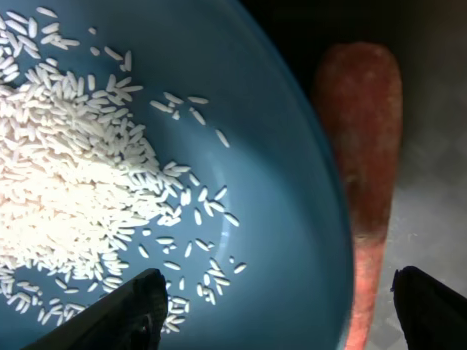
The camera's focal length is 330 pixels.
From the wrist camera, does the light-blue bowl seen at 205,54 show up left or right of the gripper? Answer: left
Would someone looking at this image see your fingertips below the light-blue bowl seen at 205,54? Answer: yes
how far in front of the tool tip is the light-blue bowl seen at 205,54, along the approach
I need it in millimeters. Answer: 39
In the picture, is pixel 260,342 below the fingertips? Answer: yes
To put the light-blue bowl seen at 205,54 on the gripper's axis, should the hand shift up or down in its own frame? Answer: up
